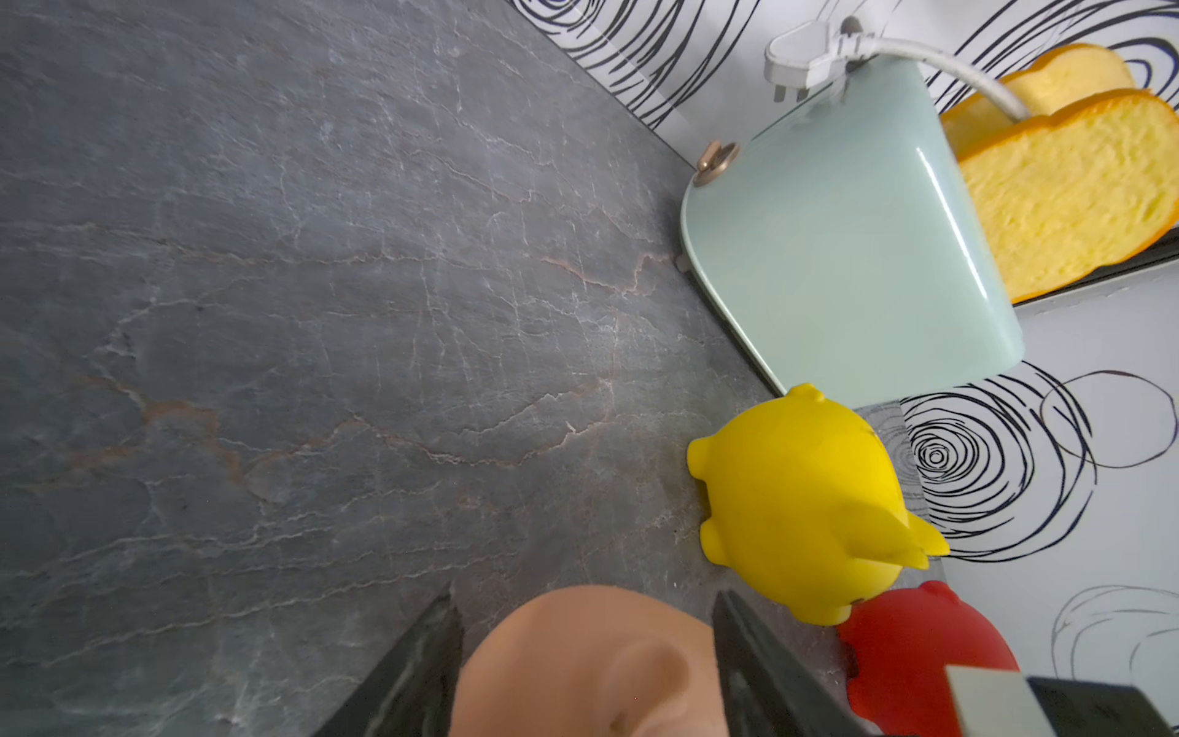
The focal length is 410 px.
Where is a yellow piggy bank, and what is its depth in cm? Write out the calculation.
Location: (812, 526)
Opposite edges: (718, 564), (887, 454)
Size in pixels = √((887 − 718)² + (564 − 454)²) = 202 px
Physical size ≈ 11.0 cm
Distance = focal length × physical size / size in pixels = 410 × 11.0 / 202 = 22.3 cm
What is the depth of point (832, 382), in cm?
33.3
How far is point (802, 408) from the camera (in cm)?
23.7
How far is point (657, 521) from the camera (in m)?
0.243
